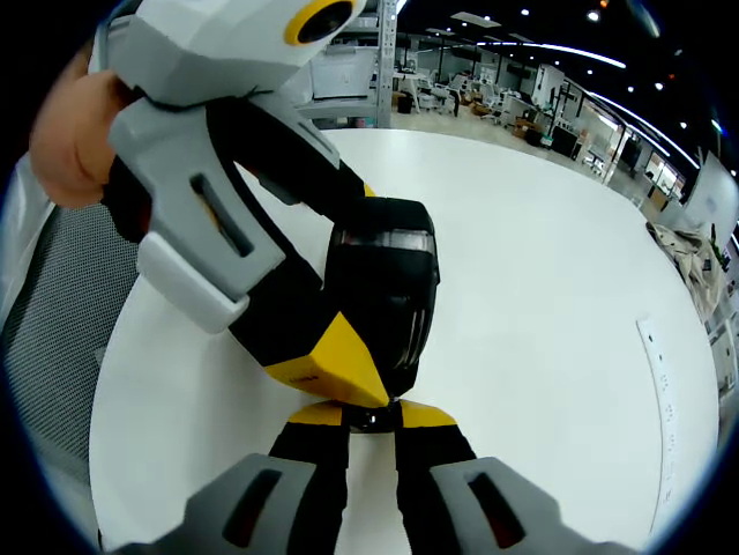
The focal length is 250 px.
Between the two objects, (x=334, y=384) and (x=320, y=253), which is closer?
(x=334, y=384)

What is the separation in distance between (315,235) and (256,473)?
0.194 metres

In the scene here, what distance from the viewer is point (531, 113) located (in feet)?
9.680

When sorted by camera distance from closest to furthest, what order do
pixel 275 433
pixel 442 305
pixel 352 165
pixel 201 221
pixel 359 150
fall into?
pixel 201 221
pixel 275 433
pixel 442 305
pixel 352 165
pixel 359 150

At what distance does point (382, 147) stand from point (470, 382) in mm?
363

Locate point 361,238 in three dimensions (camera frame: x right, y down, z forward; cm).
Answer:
(-0.4, -1.7, 9.0)

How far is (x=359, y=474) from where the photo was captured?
0.335ft

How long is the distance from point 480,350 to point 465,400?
0.036 m

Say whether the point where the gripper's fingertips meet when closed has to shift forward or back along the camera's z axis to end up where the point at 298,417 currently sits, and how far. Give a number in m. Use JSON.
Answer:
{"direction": "back", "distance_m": 0.041}

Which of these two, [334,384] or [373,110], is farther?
[373,110]

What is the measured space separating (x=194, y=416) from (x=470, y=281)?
8.90 inches

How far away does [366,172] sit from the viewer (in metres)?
0.292

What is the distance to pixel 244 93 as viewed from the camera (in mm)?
62

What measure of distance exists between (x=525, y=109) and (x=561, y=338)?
5128 millimetres

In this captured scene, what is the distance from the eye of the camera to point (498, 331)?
0.520ft

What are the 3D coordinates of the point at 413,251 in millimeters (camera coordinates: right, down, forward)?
(14, -12, 87)

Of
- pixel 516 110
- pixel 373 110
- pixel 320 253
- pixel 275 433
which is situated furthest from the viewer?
pixel 516 110

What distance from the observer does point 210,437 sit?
0.341 feet

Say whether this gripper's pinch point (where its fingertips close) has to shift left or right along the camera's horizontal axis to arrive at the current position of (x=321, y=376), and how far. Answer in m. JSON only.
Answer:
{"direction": "left", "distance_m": 0.019}

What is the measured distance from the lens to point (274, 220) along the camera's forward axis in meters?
0.228

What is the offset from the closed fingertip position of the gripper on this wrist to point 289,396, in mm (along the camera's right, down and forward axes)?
(-54, 3, 2)

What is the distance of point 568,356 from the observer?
5.64 inches

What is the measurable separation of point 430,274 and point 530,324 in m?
0.132

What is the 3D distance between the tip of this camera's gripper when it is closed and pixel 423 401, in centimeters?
2.6

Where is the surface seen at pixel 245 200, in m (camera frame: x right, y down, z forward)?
(-0.033, -0.022, 0.055)

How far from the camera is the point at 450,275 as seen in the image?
188 mm

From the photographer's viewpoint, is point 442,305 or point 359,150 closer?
point 442,305
